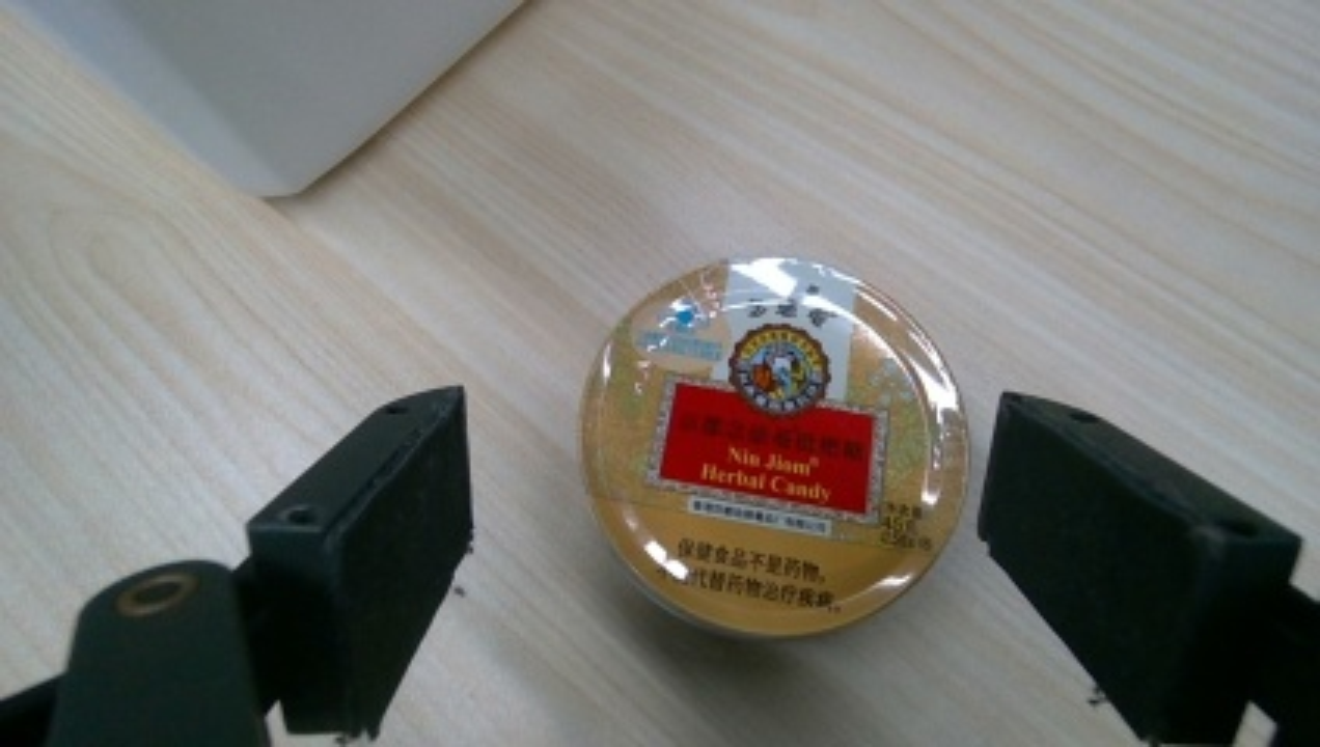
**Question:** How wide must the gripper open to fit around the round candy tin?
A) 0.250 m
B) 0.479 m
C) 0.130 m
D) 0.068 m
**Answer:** D

